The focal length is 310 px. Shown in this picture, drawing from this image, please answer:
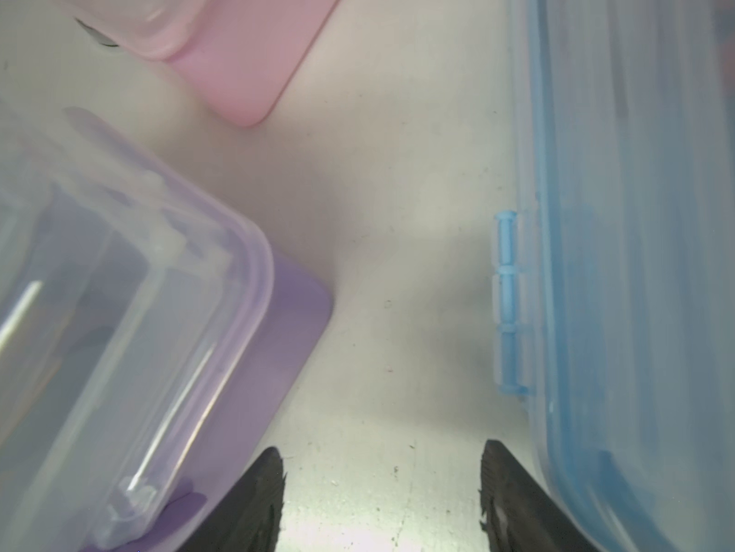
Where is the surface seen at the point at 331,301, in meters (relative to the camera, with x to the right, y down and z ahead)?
(-0.021, 0.014, 0.179)

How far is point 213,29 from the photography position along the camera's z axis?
16.0cm

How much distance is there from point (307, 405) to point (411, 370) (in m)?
0.060

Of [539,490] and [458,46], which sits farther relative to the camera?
[458,46]

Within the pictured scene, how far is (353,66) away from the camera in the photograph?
8.26 inches

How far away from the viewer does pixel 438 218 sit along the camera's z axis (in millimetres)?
175

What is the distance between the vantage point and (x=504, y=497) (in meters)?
0.077

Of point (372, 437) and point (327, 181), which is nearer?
point (372, 437)

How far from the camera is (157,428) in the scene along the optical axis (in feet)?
0.315

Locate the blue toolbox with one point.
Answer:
[639,286]

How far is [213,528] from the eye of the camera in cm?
6.0

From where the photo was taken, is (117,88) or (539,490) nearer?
(539,490)

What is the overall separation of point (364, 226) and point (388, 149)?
4.7 centimetres

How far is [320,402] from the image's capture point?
0.550ft

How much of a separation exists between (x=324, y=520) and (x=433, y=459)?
0.064m

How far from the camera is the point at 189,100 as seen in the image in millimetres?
239

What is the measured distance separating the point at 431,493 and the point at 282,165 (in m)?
0.197

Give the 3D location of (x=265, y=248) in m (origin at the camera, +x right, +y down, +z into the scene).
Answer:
(-0.036, -0.009, 0.106)
